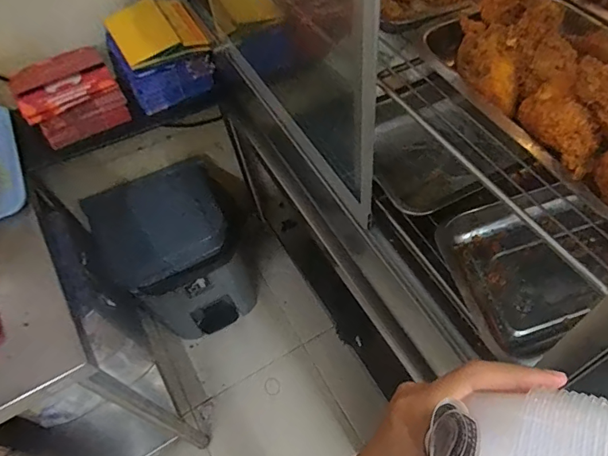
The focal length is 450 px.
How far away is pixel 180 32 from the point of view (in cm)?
106.0

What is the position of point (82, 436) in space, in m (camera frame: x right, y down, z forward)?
(-0.568, 0.547, 1.226)

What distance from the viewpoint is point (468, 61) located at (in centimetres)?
39.0

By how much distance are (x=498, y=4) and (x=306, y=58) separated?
2.187 feet

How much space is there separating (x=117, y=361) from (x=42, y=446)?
304 mm

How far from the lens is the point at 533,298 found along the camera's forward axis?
48.4 cm

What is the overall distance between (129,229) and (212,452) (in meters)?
0.67

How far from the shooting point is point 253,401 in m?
1.36

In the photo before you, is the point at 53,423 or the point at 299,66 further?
the point at 53,423

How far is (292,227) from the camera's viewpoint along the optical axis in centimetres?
151.0

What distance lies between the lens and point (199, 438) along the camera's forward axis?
1.24m

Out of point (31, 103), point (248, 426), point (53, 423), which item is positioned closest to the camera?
point (31, 103)

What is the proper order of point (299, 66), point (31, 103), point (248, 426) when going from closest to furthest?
1. point (31, 103)
2. point (299, 66)
3. point (248, 426)

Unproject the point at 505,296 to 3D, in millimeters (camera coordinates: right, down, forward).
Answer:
(239, 82, 496)

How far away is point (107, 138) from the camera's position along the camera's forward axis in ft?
3.37

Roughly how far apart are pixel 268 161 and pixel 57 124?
15.31 inches

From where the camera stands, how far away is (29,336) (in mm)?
743

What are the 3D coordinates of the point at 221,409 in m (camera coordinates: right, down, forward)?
(-0.239, 0.546, 1.349)

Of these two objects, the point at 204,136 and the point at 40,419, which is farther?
the point at 204,136

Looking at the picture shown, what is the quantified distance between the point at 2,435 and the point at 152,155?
77.4cm

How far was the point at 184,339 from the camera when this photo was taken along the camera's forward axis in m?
1.43

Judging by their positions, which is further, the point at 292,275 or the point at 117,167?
the point at 292,275

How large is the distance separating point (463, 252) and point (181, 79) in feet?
2.40
